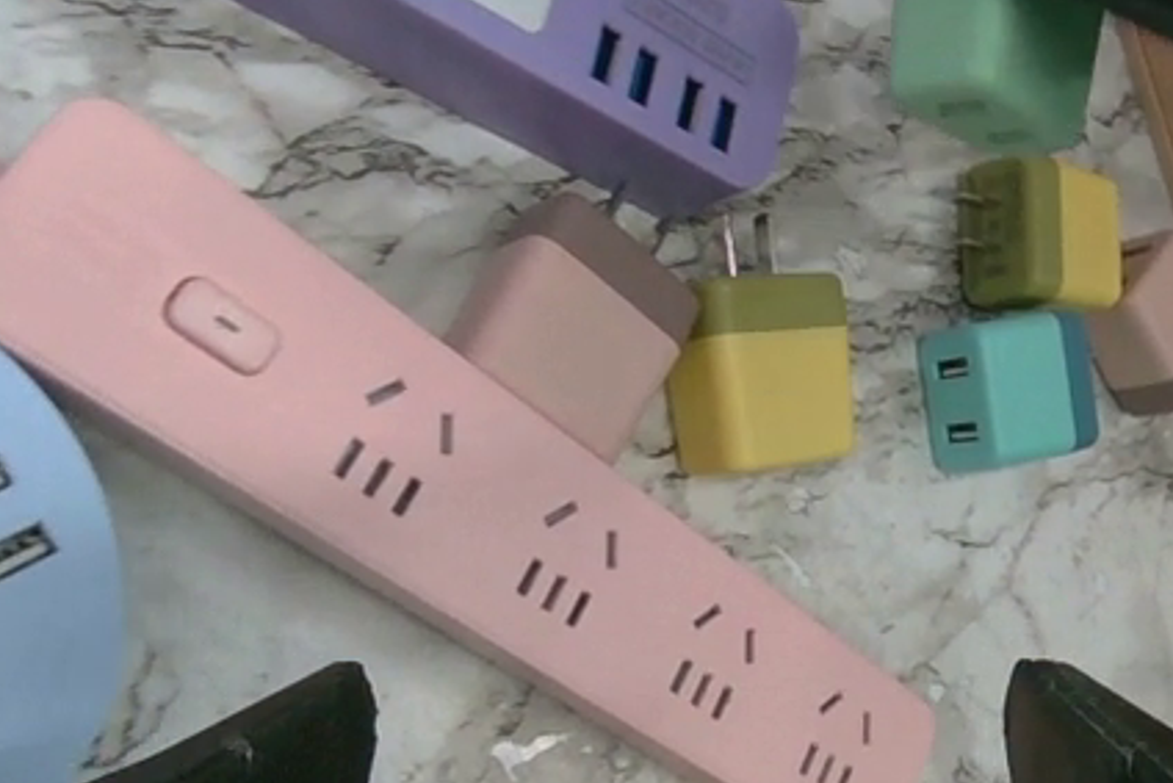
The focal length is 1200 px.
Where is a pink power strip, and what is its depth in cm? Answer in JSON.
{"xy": [120, 266], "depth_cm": 19.3}
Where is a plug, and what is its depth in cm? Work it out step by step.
Pixel: (576, 316)
Endpoints: (493, 257), (662, 377)
Size in pixels = √((662 - 493)² + (377 - 257)²) = 207 px
Physical size ≈ 4.2 cm
Depth = focal length · physical size / size in pixels = 1200 · 4.2 / 207 = 24.3 cm
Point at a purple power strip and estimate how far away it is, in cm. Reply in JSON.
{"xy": [643, 81], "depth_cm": 25.2}
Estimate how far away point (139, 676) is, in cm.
21.9
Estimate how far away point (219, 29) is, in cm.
22.9
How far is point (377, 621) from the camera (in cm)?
24.6
